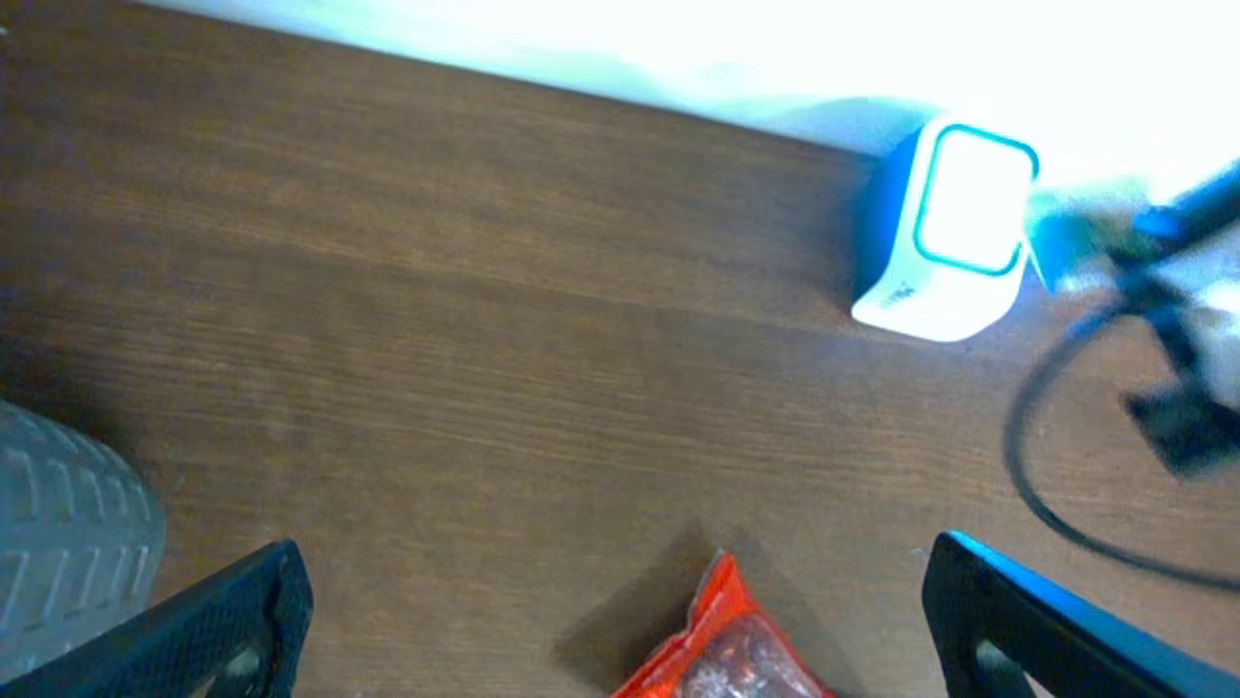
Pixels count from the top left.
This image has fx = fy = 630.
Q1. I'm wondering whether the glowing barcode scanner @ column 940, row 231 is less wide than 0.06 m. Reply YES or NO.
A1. NO.

